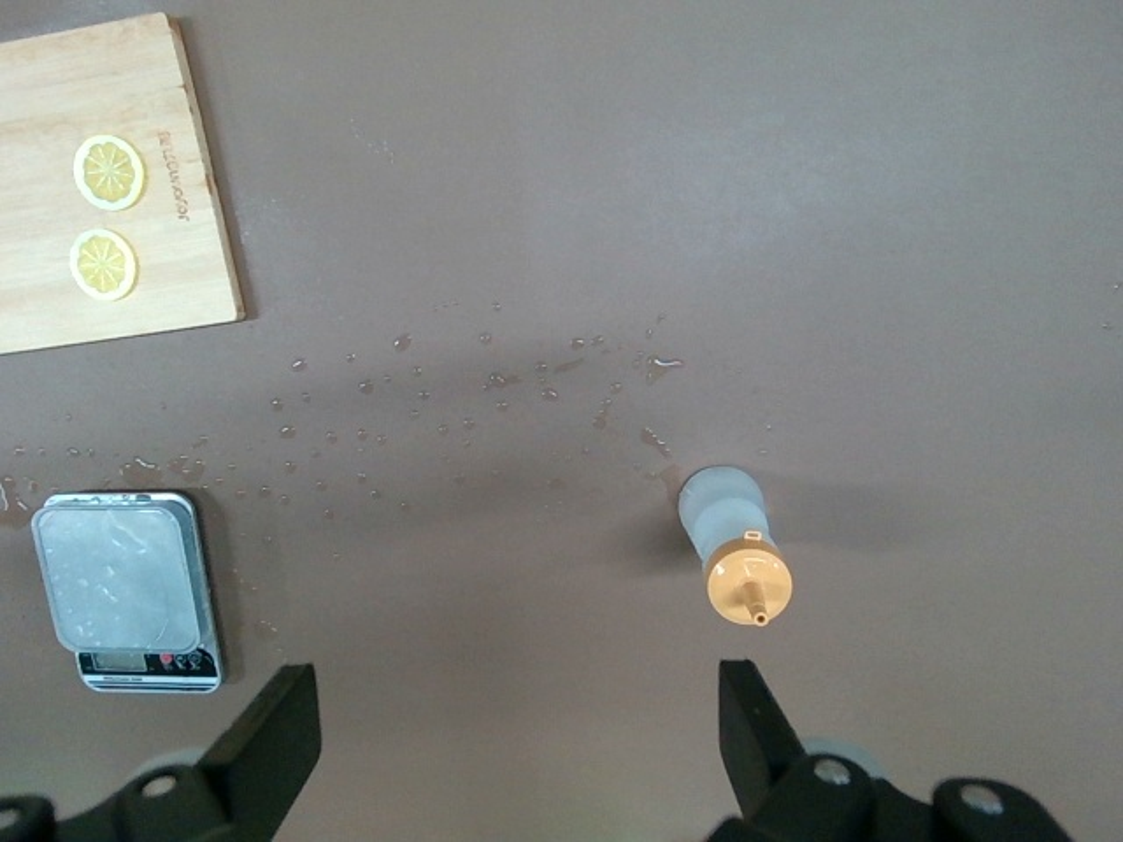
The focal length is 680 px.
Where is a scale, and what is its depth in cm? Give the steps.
Position in the image: (123, 565)
Edges: (51, 607), (207, 580)
Size in the image = √((207 − 51)² + (607 − 580)²) = 158 px
Actual size ≈ 15.1 cm
Distance = focal length × actual size ÷ size in the image = 680 × 15.1 ÷ 158 = 65.0 cm
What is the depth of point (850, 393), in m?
0.552
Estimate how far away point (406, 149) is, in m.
0.542
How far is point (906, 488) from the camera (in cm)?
56.5
